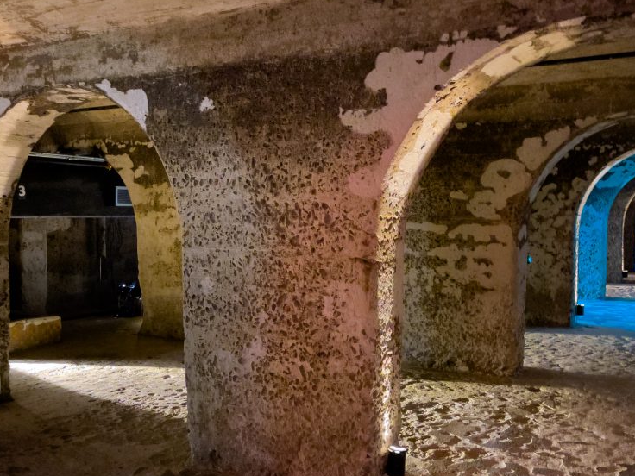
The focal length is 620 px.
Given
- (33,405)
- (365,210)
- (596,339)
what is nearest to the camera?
(365,210)

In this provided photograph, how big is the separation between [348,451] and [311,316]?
30.0 inches

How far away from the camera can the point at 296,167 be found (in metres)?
3.42

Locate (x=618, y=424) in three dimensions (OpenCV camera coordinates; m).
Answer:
(2.24, 1.39, 4.54)

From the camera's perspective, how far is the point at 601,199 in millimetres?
10732

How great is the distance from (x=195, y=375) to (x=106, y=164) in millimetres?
5340

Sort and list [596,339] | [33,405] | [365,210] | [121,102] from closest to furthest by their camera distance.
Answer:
[365,210] < [121,102] < [33,405] < [596,339]

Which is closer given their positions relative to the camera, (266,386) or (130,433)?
(266,386)

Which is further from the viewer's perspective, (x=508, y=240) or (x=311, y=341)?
(x=508, y=240)

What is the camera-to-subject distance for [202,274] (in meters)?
3.77

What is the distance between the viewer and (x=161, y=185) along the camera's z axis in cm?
795

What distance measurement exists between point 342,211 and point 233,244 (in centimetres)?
73

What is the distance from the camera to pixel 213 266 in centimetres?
372

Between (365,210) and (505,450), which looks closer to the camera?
(365,210)

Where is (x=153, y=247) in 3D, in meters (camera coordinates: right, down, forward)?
(-2.13, 0.12, 8.15)

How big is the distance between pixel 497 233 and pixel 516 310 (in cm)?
76

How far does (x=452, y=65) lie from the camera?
302 cm

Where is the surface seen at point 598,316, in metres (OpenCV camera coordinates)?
(4.36, 1.21, 9.47)

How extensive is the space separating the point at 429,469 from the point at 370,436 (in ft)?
2.28

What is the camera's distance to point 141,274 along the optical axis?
8273 mm

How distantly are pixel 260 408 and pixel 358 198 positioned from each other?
136 cm

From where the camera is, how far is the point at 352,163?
3252mm

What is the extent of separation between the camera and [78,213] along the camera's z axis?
7.98 meters
